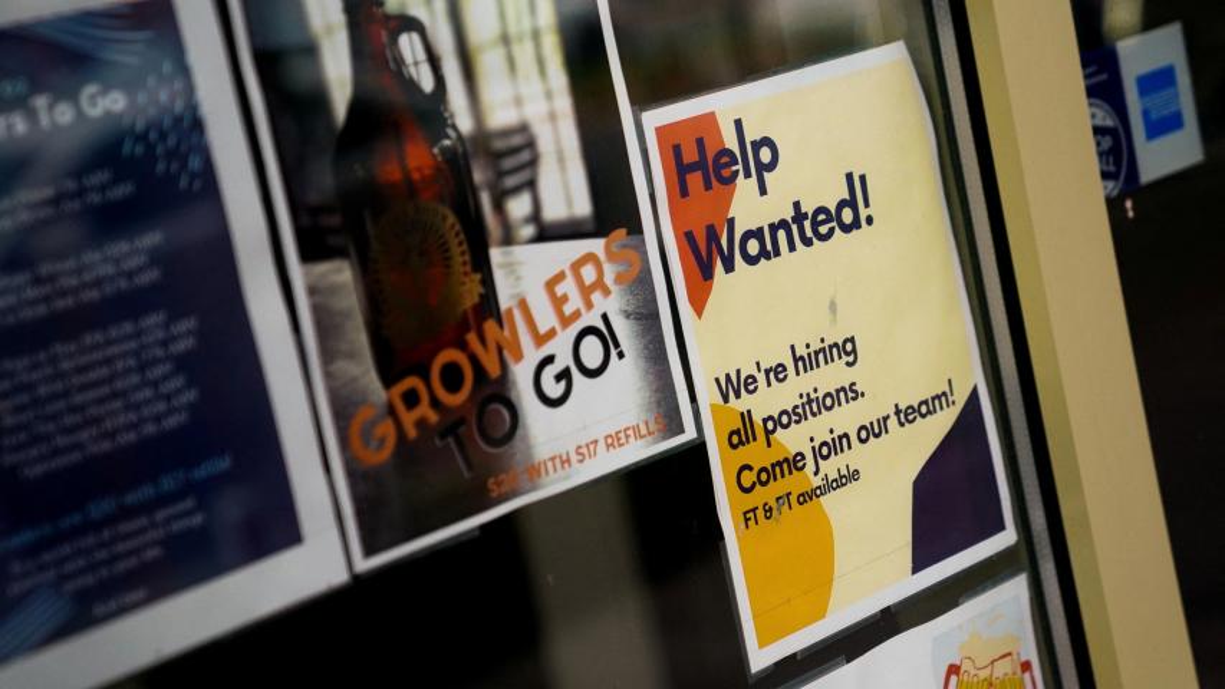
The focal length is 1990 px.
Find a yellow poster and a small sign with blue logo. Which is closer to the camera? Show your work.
Yellow poster: at (827, 345), depth ≈ 100.3 cm
Small sign with blue logo: at (1142, 109), depth ≈ 123.0 cm
Depths: 100.3 < 123.0
Closer: yellow poster
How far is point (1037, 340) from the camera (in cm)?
108.1
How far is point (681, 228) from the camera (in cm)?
95.0
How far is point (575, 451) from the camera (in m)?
0.910
